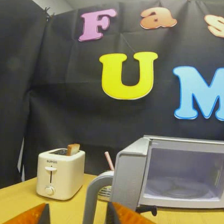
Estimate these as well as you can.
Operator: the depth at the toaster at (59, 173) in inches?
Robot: 19.4
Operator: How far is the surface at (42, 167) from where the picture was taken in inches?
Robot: 19.4
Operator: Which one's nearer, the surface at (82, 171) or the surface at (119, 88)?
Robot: surface at (82, 171)
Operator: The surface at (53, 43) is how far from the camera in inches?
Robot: 43.5
